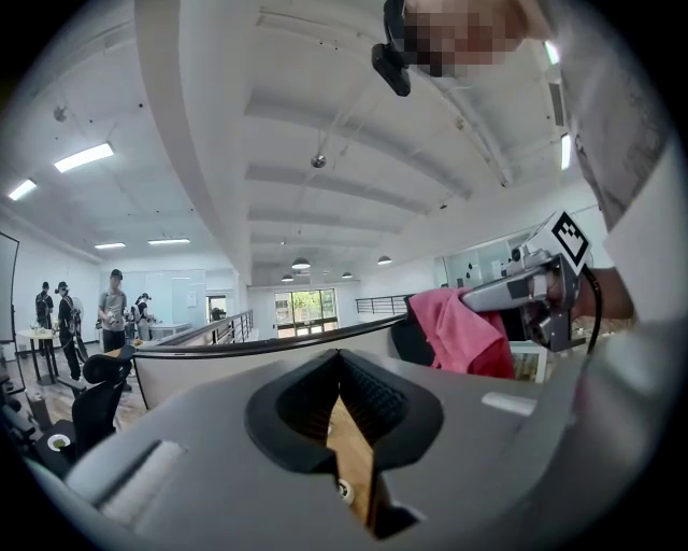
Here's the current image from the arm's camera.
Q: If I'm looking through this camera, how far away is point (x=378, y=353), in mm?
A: 851
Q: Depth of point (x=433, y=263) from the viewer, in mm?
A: 5339
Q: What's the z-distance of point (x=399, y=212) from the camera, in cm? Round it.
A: 500
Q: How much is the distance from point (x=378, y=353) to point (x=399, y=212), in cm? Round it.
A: 513
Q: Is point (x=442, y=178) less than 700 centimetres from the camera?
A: yes
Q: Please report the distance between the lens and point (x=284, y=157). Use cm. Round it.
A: 255
